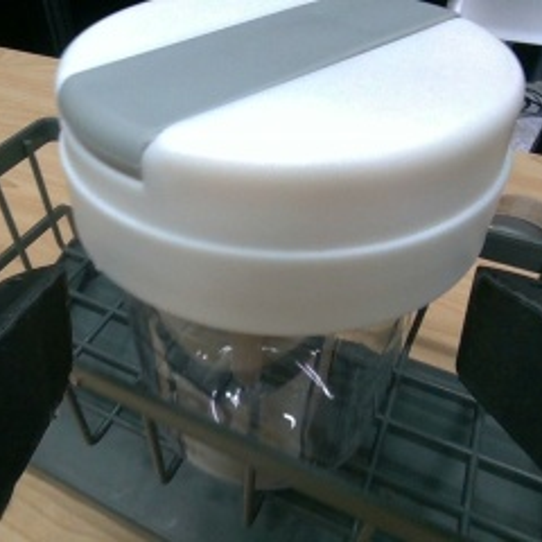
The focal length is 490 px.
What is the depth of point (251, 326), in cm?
7.7
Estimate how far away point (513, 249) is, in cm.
13.3
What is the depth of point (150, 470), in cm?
17.8
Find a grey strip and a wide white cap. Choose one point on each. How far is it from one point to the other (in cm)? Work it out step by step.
Grey strip: pixel (125, 98), depth ≈ 7.5 cm
Wide white cap: pixel (287, 220), depth ≈ 6.5 cm
Difference in the image plane ≈ 3.1 cm
Depth difference = 7.5 - 6.5 = 1.0 cm
Total distance = √(difference in the image plane² + depth difference²) = √(3.1² + 1.0²) = 3.3 cm
